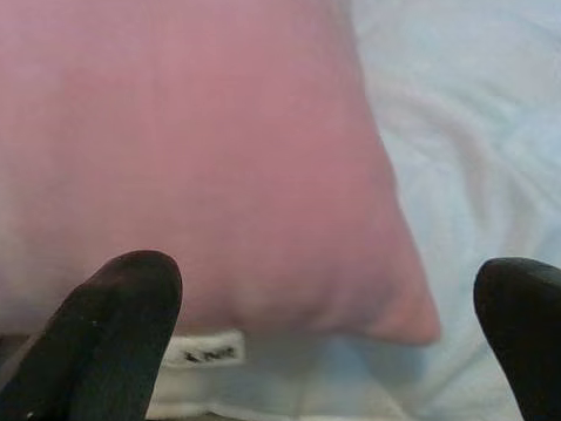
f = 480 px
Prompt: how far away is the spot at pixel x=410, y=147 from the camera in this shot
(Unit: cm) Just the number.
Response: 26.5

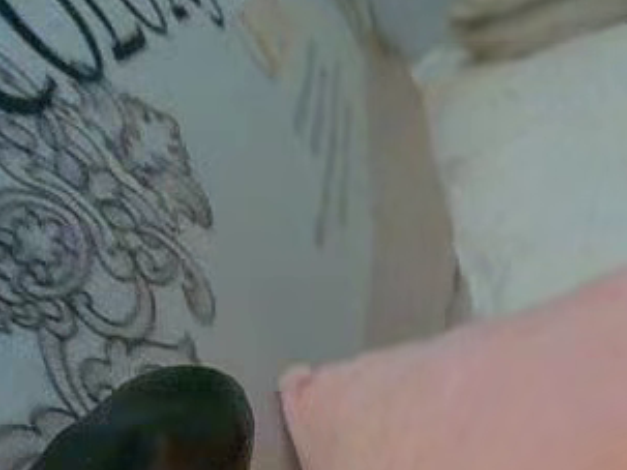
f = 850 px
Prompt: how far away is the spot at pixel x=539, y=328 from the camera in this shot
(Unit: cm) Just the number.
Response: 27.1

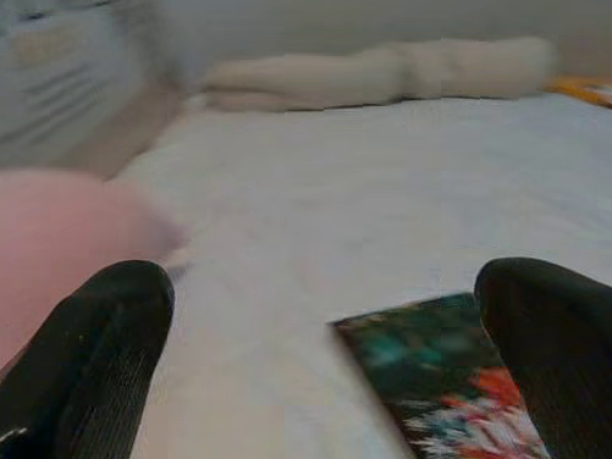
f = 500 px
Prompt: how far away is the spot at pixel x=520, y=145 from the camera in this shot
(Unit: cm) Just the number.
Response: 90.1

